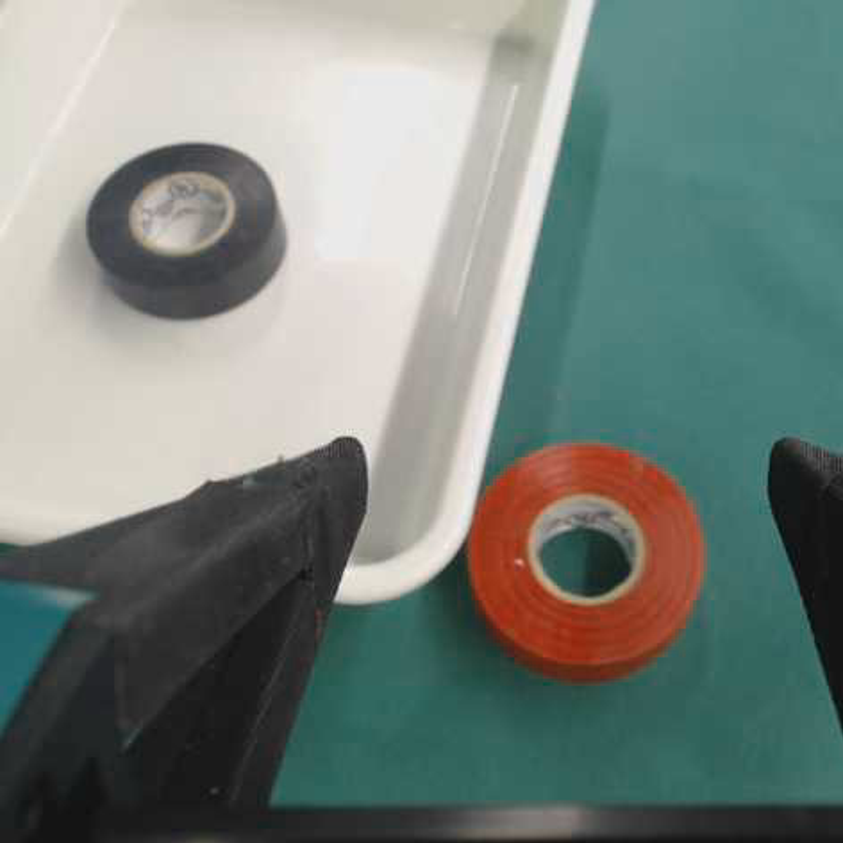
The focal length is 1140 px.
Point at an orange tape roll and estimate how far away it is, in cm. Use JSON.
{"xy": [574, 486], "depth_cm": 36.3}
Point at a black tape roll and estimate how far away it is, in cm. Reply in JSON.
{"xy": [184, 224], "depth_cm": 41.5}
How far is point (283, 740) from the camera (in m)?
0.134
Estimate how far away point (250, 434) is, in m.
0.389
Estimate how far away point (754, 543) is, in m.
0.376
